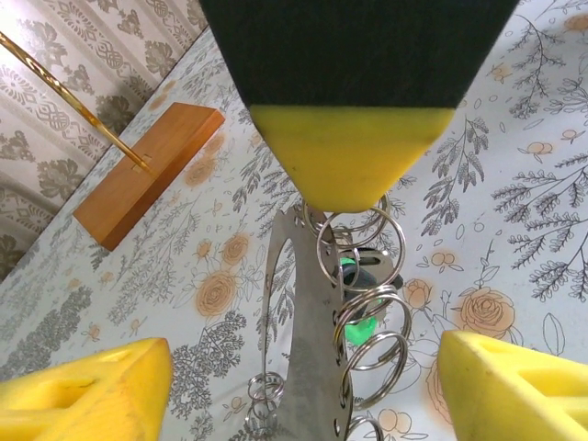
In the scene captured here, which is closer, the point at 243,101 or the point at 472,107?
the point at 243,101

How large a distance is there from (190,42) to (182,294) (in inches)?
22.91

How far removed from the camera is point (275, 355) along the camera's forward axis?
0.786 feet

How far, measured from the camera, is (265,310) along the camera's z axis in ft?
0.837

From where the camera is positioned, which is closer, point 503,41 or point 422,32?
point 422,32

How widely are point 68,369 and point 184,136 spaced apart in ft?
1.332

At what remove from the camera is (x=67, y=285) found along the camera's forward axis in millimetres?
413

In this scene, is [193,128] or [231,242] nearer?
[231,242]

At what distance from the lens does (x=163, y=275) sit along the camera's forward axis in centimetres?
34.1

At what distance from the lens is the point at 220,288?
0.974 feet

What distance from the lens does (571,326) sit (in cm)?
17.3

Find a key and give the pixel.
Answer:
[353, 274]

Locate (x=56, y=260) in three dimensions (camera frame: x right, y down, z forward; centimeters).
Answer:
(-31.2, 5.1, 45.9)

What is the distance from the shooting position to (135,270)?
1.202 ft

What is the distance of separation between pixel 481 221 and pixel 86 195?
1.735 ft

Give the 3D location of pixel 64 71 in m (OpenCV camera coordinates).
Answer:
(-0.356, -0.230, 0.543)

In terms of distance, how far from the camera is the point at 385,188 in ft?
0.259

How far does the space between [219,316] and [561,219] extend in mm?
239
